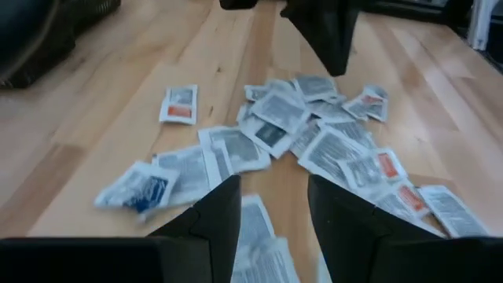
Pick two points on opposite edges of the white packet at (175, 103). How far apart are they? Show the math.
Physical span ≈ 3.3 cm
Edges: (162, 103), (197, 105)
Apparent span = sqrt((197 - 162)^2 + (105 - 103)^2) = 35 px
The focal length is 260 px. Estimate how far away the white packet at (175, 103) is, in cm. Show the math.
Depth = focal length * physical span / apparent span = 260 * 3.3 / 35 = 24.5 cm
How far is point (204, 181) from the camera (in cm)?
19.1
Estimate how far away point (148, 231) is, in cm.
16.2
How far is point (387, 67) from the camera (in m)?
0.364
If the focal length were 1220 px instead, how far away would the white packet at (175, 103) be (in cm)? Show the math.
Depth = focal length * physical span / apparent span = 1220 * 3.3 / 35 = 115.0 cm
